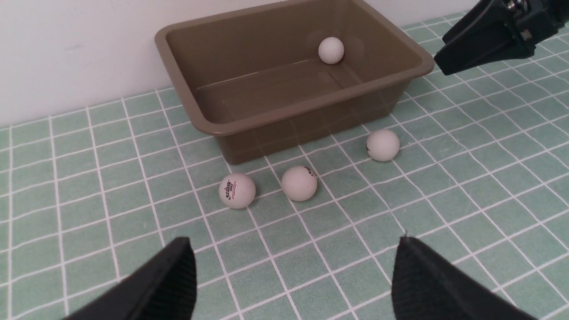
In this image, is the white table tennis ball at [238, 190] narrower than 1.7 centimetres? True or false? False
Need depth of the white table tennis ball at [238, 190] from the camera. Looks like 16.5 inches.
